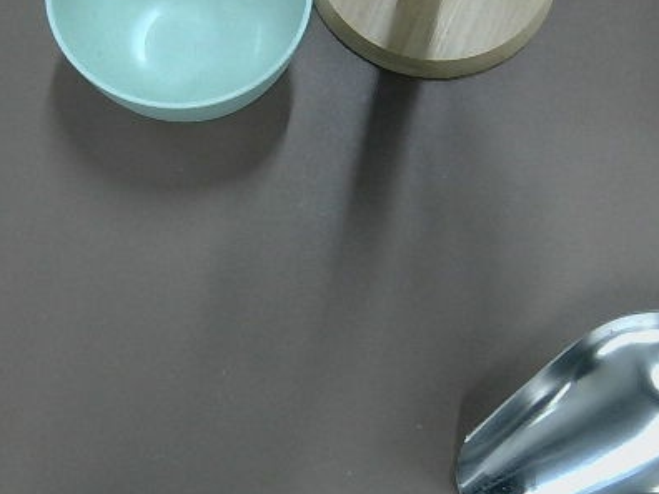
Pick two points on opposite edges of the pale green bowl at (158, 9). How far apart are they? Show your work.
Real span ≈ 13.0 cm
Edge pixels: (47, 9), (308, 9)
Apparent span = 308 - 47 = 261 px
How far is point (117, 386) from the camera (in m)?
0.399
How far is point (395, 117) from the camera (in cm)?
43.9
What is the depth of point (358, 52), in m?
0.444
